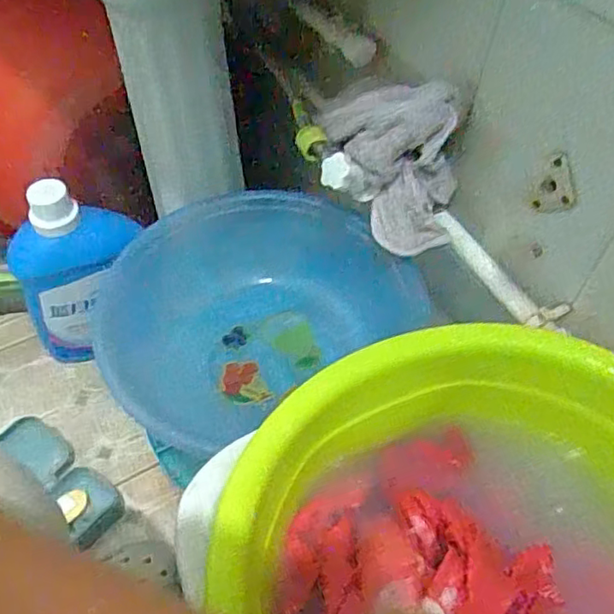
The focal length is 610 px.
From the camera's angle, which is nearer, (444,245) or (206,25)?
(444,245)

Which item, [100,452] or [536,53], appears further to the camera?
[100,452]

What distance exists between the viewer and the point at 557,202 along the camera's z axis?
0.566 metres

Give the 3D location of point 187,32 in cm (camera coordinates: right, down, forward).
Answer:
(-13.8, -31.8, 71.2)

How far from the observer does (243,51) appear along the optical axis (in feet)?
2.431

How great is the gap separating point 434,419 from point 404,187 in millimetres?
255

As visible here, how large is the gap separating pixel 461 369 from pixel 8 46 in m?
0.733

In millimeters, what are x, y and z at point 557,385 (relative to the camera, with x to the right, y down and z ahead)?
(175, 55, 431)

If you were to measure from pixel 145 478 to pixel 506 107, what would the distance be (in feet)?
2.124

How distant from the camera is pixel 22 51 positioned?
2.652 ft

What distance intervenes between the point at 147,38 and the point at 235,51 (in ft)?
0.343

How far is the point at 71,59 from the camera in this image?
0.798 metres

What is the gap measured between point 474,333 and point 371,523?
14.8 centimetres

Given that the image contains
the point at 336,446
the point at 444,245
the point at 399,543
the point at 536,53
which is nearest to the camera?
the point at 399,543

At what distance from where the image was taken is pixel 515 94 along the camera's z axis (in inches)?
23.04

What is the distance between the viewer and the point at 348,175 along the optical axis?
0.588m

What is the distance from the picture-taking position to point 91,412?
0.892 m

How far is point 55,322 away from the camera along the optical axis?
857 millimetres

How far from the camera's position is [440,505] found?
41.5 cm

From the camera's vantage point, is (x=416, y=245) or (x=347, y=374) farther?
(x=416, y=245)

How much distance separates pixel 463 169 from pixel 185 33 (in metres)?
0.360

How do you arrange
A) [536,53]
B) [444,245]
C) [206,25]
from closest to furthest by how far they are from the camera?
[536,53], [444,245], [206,25]

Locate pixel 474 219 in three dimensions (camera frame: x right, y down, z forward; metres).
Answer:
(0.179, -0.094, 0.659)
